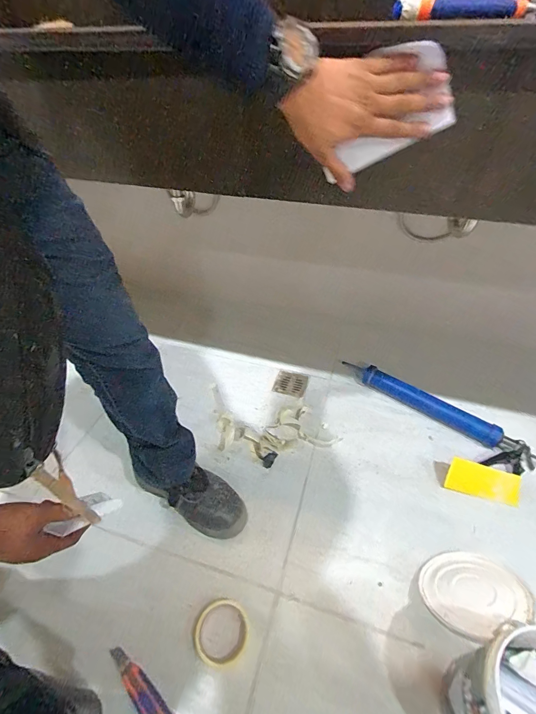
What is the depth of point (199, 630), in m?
0.581
